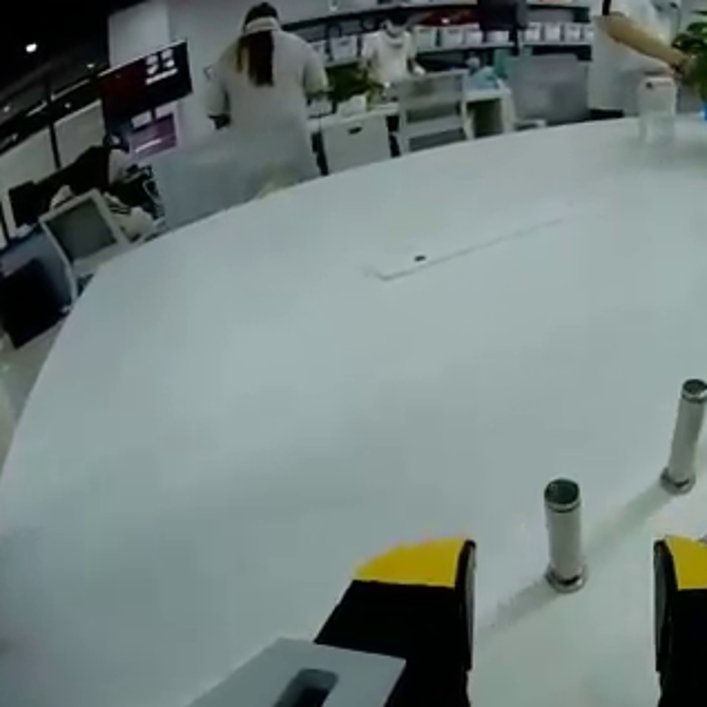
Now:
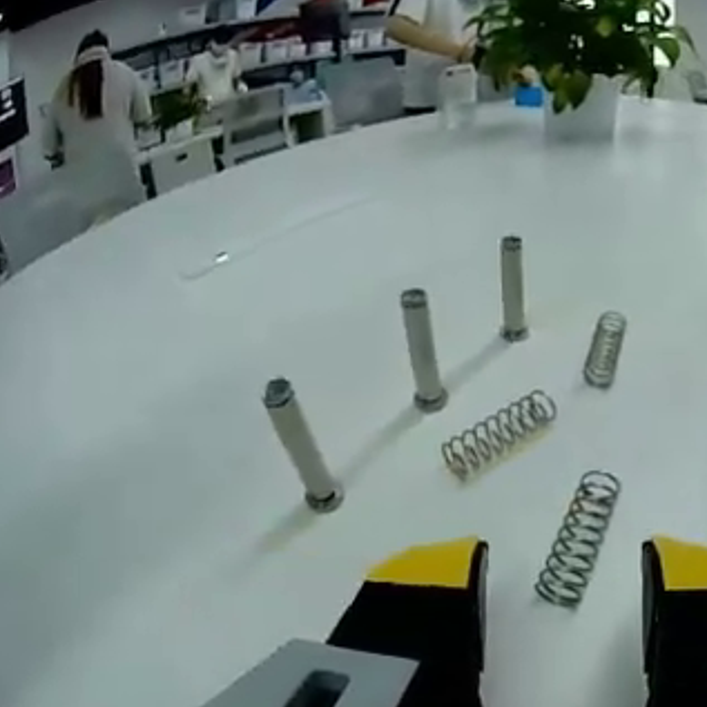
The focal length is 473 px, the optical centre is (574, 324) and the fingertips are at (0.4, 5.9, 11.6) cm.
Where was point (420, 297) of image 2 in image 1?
[702, 392]
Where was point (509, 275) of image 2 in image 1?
out of view
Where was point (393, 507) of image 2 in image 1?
[635, 595]
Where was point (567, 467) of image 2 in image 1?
out of view
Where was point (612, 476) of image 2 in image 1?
out of view
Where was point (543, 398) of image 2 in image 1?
out of view
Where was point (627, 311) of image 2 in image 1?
out of view
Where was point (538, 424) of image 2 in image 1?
out of view
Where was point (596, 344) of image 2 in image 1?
out of view
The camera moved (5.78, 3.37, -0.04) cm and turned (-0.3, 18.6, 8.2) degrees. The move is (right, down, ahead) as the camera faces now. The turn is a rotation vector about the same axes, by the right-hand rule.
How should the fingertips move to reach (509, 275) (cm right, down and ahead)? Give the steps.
Match in image 1: out of view, so can't triangulate
Depth by eye: about 24.8 cm
Right of the camera = (x - centre x) * depth / focal length = (509 - 574) * 24.8 / 473 = -3.4 cm
Down from the camera = (y - centre y) * depth / focal length = (275 - 324) * 24.8 / 473 = -2.6 cm
Offset = (right, down, depth) - fingertips = (-3.4, -2.6, 24.8) - (0.4, 5.9, 11.6) = (-3.8, -8.5, 13.2) cm
Between the fingers? no
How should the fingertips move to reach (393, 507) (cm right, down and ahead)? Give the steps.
Match in image 1: (635, 595)
Lens distortion: too large to triangulate
Depth by eye: about 16.6 cm
Right of the camera: about -7.1 cm
Down from the camera: about 7.2 cm
Offset = (right, down, depth) - fingertips = (-7.1, 7.2, 16.6) - (0.4, 5.9, 11.6) = (-7.5, 1.3, 5.0) cm
Between the fingers? no
